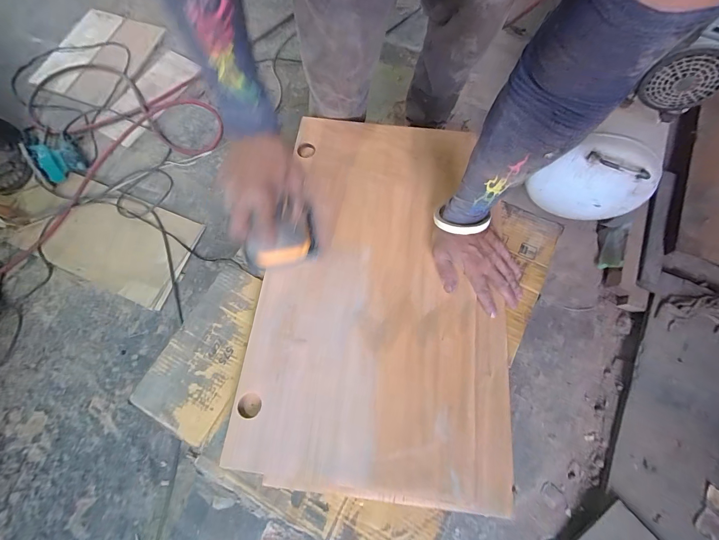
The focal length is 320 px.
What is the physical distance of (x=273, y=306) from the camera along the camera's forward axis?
51.5cm

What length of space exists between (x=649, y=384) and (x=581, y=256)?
39.8cm

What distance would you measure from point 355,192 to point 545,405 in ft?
2.48

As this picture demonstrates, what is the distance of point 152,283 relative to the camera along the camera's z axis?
0.95 metres

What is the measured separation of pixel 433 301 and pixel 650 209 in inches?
36.84

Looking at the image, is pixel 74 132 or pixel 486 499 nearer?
pixel 486 499

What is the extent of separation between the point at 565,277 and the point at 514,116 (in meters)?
0.85

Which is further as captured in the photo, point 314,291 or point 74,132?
point 74,132

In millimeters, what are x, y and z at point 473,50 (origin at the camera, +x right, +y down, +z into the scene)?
(223, -429, 633)

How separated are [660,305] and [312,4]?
3.735 ft

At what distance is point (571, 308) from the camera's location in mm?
950

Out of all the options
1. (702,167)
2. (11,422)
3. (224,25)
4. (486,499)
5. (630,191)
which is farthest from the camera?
(702,167)

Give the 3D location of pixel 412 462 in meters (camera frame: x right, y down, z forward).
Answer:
(0.072, 0.262, 0.440)

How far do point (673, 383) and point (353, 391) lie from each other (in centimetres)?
96.4

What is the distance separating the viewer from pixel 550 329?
2.968ft

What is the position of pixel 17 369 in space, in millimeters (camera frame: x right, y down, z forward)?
(-951, 275, 897)

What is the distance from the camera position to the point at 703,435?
2.680ft

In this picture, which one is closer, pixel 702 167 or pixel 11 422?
pixel 11 422

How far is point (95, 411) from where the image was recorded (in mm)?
857

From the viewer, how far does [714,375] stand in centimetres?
88.8

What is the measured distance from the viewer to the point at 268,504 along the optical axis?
0.46 m

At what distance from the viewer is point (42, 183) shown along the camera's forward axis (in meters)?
1.08

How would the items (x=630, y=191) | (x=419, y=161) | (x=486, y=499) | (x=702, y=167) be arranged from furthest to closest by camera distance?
(x=702, y=167) > (x=630, y=191) > (x=419, y=161) > (x=486, y=499)
